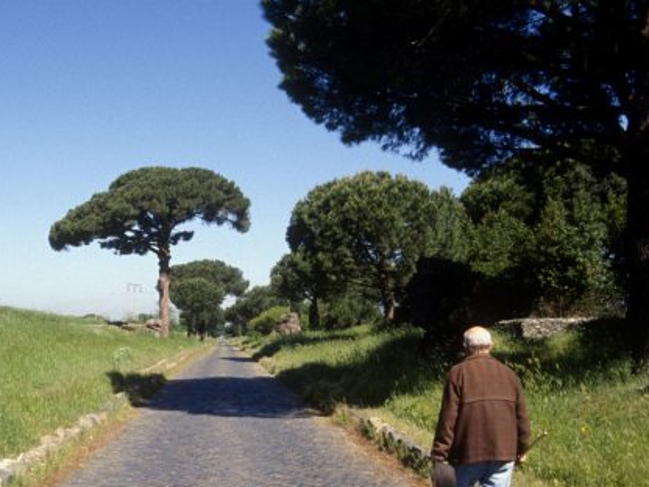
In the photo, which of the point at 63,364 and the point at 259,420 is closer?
the point at 259,420

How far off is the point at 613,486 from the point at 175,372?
21.6 metres

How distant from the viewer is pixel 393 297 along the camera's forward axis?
34585 mm

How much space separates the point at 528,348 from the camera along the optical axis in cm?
1542

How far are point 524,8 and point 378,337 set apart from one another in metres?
14.5

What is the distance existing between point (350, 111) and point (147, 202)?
32135mm

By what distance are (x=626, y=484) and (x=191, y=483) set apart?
181 inches

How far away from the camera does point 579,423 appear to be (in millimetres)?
8764

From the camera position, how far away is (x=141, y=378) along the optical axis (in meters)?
18.6

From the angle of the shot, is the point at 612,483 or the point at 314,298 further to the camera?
the point at 314,298

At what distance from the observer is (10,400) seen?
11.0 m

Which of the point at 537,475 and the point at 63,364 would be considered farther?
the point at 63,364

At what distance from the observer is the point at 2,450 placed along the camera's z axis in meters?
7.82

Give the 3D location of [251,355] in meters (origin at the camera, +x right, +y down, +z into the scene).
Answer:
(-4.79, 7.22, 42.20)

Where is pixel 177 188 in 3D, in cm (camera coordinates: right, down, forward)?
(-1007, -368, 4409)

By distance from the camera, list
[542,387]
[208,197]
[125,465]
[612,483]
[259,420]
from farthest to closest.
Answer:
[208,197] > [259,420] > [542,387] > [125,465] > [612,483]

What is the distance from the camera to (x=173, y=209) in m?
44.2

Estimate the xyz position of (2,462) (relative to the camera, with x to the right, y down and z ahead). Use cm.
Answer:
(-379, 259, 725)

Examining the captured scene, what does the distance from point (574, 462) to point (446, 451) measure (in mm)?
2581

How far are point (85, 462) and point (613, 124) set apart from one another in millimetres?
10251

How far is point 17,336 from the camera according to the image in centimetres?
1949

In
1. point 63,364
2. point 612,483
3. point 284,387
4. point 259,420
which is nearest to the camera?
point 612,483

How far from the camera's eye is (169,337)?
46285 millimetres
